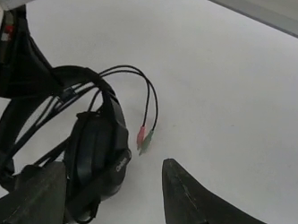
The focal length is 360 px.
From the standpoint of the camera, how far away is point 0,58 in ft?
1.188

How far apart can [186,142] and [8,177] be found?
0.227m

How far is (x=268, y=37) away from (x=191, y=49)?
112 mm

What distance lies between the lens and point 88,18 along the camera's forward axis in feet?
2.136

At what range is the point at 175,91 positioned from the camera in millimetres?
519

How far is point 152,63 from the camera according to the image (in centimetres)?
55.8

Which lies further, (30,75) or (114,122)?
(30,75)

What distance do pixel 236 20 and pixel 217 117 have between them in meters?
0.174

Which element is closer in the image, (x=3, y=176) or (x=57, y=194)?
(x=57, y=194)

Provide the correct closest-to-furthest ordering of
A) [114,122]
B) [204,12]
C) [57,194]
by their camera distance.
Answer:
[57,194] < [114,122] < [204,12]

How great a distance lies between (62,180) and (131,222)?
321 mm

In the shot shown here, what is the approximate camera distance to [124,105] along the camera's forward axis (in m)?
0.530

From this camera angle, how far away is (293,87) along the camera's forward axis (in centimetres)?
47.6

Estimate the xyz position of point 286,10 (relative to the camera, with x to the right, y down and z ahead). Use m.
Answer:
(0.207, -0.153, 0.549)

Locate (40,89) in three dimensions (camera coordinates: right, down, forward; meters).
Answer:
(-0.135, -0.027, 0.435)

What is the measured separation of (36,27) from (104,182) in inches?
17.46

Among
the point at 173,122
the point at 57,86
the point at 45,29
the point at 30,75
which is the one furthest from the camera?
the point at 45,29

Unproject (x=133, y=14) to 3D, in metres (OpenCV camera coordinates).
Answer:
(-0.027, -0.170, 0.624)

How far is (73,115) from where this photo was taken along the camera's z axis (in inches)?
21.47

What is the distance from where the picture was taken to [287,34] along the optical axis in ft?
1.713

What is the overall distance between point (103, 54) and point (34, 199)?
512 millimetres

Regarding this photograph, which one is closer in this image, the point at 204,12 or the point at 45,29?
the point at 204,12

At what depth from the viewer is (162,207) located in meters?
0.436
